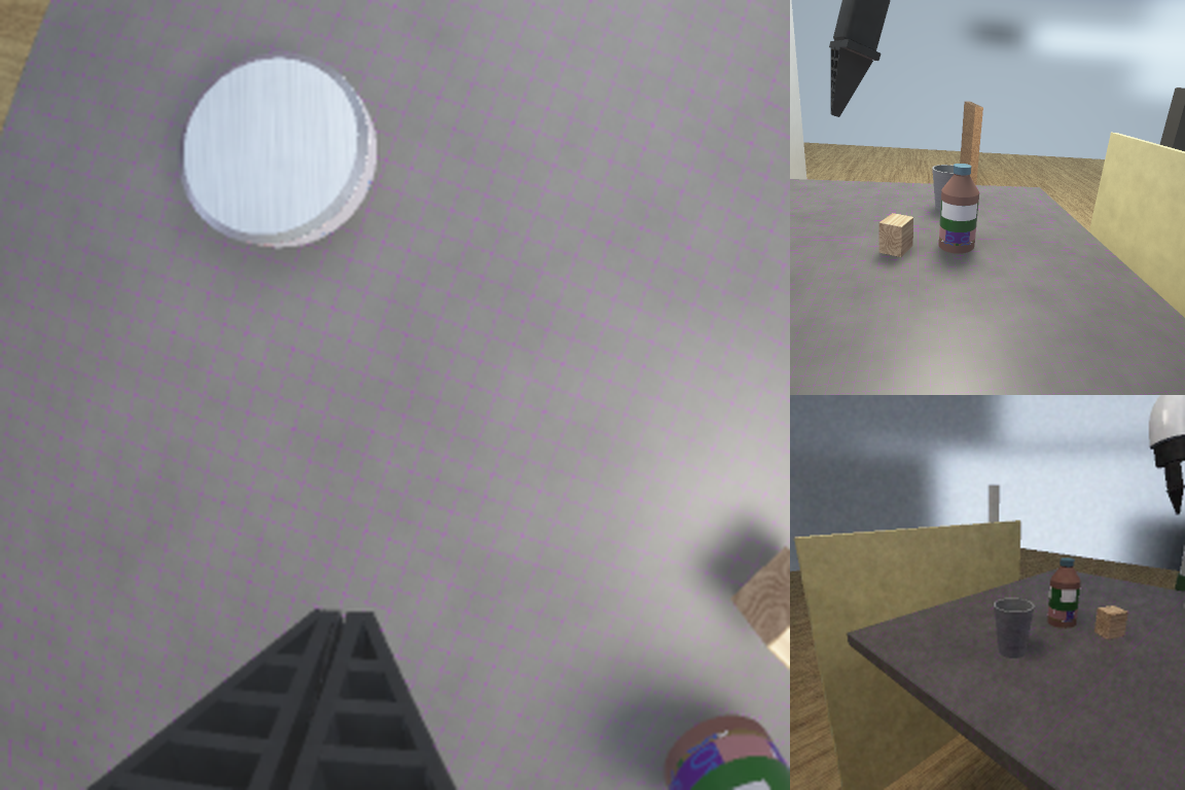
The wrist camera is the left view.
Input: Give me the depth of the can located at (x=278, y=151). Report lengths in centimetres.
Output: The can located at (x=278, y=151) sits about 29.9 cm away.
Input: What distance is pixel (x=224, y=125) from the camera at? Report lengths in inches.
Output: The camera is 11.8 in from pixel (x=224, y=125).
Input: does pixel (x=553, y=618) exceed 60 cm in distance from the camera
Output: No
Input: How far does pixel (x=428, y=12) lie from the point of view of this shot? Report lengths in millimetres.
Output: Around 317 mm.
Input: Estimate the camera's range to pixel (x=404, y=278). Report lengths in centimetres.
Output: I'd say 33.6 cm.
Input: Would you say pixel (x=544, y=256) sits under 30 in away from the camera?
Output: Yes
